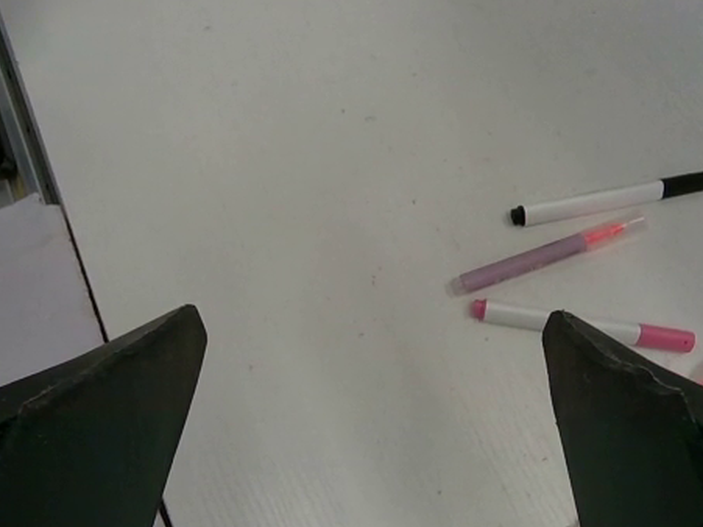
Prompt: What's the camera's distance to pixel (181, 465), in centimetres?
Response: 34.2

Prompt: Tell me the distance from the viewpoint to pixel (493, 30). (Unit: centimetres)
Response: 41.5

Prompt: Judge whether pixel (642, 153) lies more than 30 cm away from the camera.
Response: yep

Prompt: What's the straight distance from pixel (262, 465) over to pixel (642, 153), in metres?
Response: 0.294

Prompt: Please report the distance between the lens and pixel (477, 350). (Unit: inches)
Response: 13.5

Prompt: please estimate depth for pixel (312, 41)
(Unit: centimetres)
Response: 43.0

